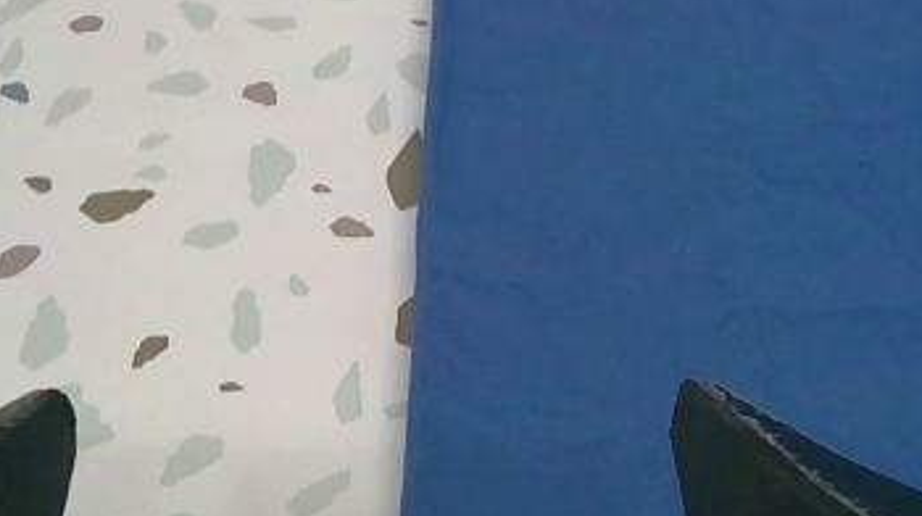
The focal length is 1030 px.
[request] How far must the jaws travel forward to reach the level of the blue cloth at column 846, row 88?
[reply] The blue cloth at column 846, row 88: 13.2 cm.
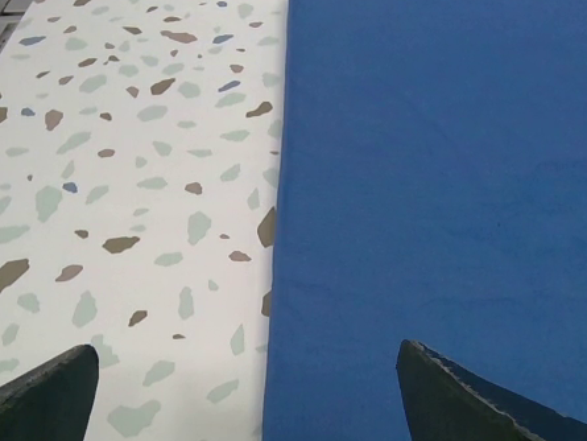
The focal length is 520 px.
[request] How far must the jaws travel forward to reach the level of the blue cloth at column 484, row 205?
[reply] The blue cloth at column 484, row 205: 11.9 cm.
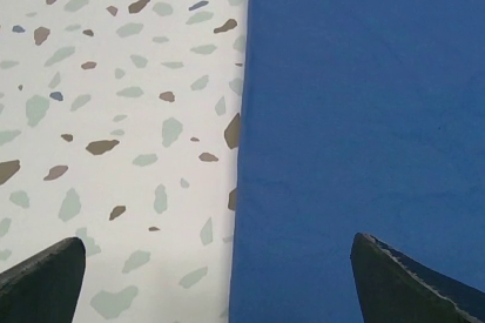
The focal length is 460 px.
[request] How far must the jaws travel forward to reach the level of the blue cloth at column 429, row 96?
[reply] The blue cloth at column 429, row 96: 13.0 cm.
